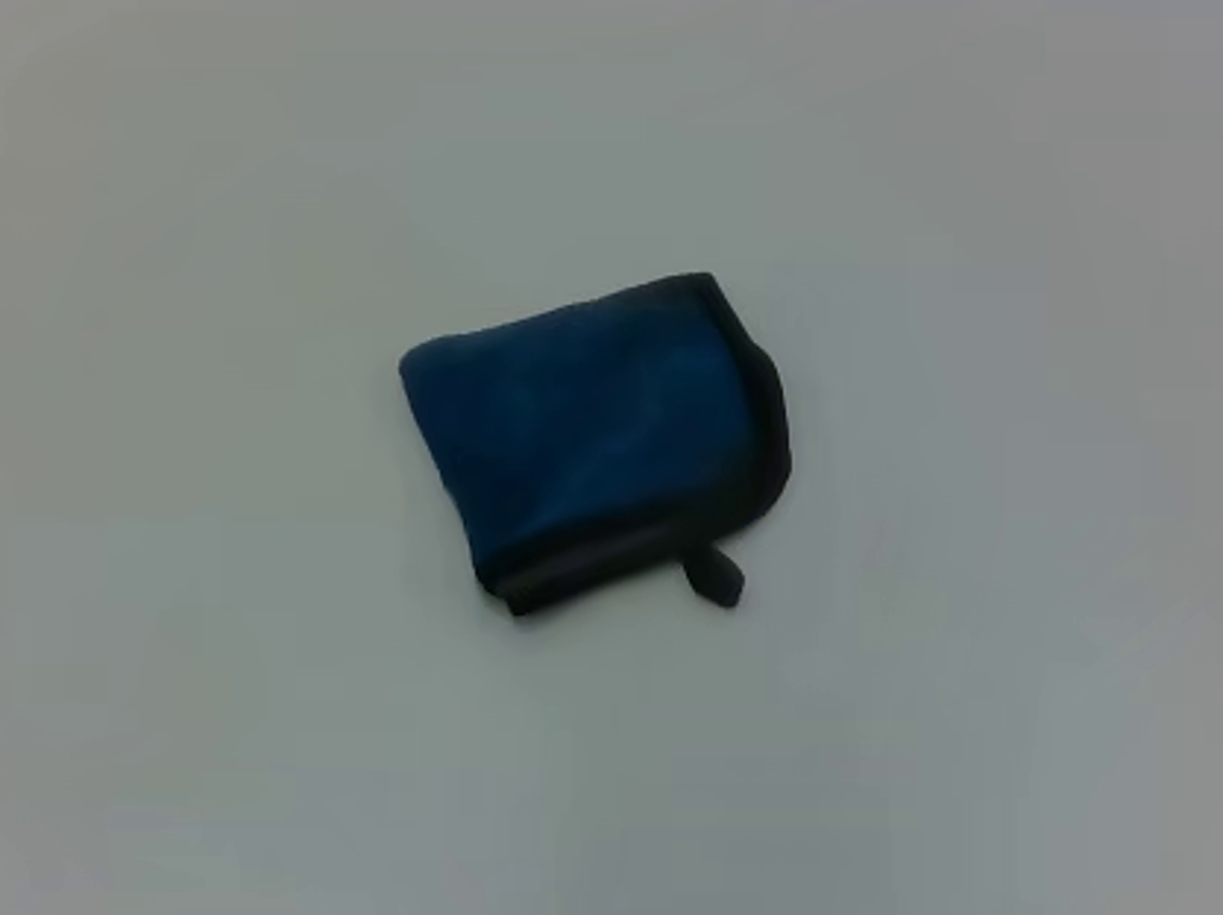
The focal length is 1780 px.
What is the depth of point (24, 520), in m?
0.59
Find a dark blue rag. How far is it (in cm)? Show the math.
Position in the image: (605, 435)
Edge pixels: (459, 505), (783, 420)
Size in the image = sqrt((783 - 459)^2 + (505 - 420)^2) = 335 px
True size: about 11.0 cm
Depth = focal length * true size / size in the image = 1780 * 11.0 / 335 = 58.4 cm
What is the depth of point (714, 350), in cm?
59.2
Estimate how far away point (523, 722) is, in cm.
53.7
